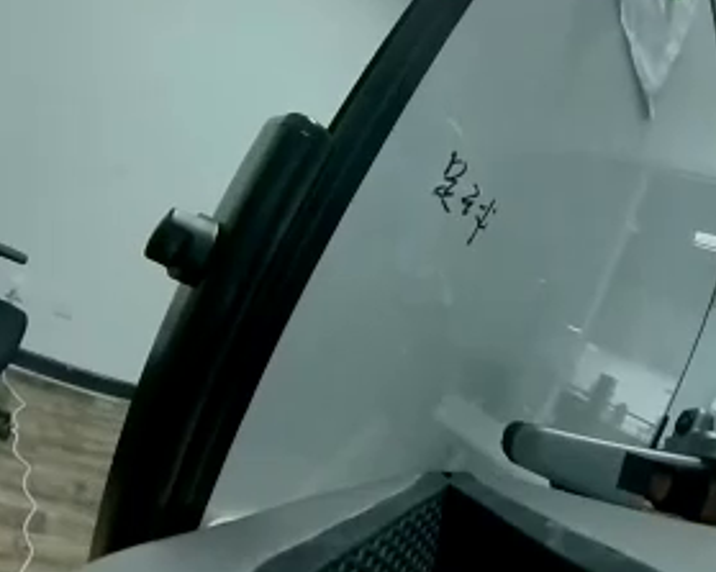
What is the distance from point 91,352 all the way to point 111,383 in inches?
7.79

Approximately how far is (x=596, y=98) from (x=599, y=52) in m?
0.035

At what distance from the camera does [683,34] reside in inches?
11.45

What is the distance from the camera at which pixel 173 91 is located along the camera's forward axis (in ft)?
5.560

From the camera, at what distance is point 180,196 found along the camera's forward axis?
1.867 m

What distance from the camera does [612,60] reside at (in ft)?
0.761

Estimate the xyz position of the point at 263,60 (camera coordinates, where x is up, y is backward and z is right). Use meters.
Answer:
(1.139, -1.836, -0.518)

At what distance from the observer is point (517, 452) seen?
0.186 meters

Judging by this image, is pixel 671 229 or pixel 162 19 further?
pixel 162 19

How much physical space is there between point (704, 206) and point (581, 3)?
0.583 meters

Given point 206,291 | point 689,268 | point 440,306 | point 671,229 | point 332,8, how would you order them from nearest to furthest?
point 206,291 → point 440,306 → point 671,229 → point 689,268 → point 332,8

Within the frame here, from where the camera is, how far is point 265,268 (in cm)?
13.7

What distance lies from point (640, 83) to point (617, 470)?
324 millimetres

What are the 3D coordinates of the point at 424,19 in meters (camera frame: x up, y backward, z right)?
(0.117, -0.148, 0.025)

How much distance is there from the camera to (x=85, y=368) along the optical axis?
186.3cm

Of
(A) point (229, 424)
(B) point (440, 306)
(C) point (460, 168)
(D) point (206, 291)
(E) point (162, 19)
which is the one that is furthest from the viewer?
(E) point (162, 19)

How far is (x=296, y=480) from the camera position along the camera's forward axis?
184 mm

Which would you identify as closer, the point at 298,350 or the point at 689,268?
the point at 298,350

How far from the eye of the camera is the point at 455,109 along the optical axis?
0.170 m

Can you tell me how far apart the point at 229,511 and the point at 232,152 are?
6.559 feet

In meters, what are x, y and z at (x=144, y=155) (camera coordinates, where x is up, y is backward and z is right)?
(0.603, -1.731, -1.017)

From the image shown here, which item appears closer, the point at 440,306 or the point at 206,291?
the point at 206,291

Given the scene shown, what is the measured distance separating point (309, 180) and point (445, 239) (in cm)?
8.6
